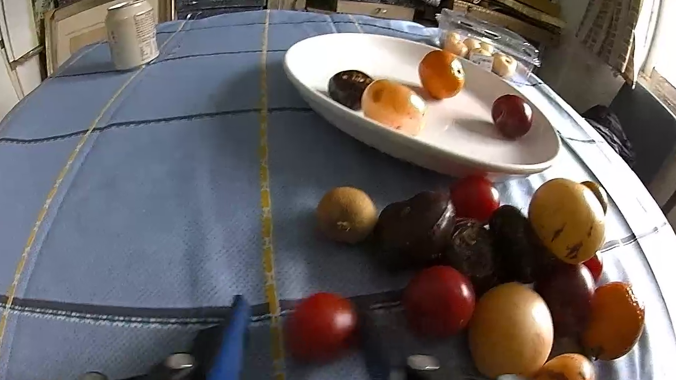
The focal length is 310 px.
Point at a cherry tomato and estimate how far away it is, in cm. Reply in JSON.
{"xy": [322, 323], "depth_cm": 10.4}
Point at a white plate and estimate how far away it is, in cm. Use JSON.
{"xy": [458, 141], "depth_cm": 21.5}
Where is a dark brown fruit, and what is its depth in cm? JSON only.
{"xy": [414, 229], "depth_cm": 12.7}
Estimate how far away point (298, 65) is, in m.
0.234
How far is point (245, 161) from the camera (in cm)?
19.2
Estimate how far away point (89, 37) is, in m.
0.871
